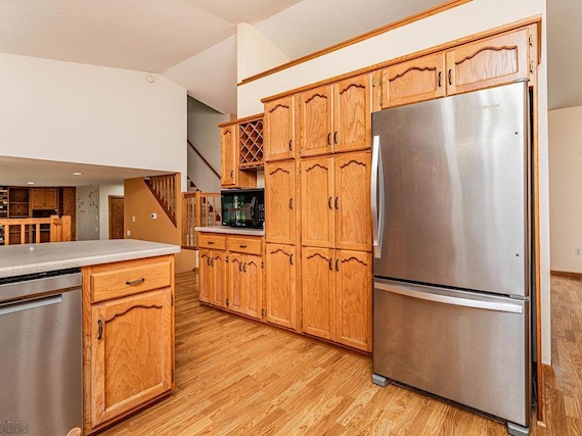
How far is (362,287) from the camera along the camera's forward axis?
2320mm

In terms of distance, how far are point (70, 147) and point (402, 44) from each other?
4557 mm

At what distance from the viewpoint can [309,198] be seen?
8.63ft

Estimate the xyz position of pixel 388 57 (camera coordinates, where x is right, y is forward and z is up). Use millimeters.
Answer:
(850, 2677, 1399)

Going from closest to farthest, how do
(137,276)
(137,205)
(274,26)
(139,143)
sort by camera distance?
(137,276) → (274,26) → (139,143) → (137,205)

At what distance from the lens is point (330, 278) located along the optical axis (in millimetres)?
2497

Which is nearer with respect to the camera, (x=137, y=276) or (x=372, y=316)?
(x=137, y=276)

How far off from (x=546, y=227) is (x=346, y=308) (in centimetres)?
154

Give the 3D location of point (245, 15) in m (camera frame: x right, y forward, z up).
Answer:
(-0.54, 3.77, 2.47)

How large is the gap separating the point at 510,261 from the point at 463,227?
270 mm

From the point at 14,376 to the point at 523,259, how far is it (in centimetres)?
234

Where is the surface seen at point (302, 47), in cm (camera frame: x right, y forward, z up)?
(16, 417, 231)

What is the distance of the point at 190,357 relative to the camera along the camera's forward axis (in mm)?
2393

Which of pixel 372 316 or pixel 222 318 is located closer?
pixel 372 316

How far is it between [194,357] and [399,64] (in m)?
2.62

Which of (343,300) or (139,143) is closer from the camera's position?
(343,300)

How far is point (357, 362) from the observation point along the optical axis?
2.31 meters

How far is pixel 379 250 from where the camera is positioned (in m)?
1.96

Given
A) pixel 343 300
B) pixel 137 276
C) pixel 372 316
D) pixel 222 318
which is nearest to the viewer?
pixel 137 276

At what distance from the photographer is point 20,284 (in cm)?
131

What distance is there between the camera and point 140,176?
637cm

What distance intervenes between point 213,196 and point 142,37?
2.49 meters

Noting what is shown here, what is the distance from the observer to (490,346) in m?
1.59
